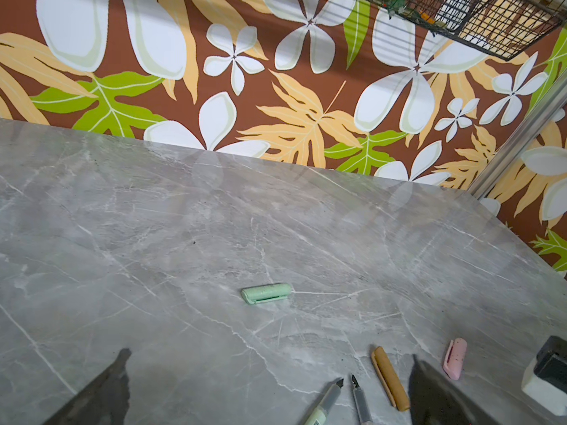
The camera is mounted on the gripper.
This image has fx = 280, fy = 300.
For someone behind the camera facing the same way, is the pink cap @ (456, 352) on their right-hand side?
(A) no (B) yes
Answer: (B)
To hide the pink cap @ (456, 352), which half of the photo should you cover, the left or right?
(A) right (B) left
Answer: (A)
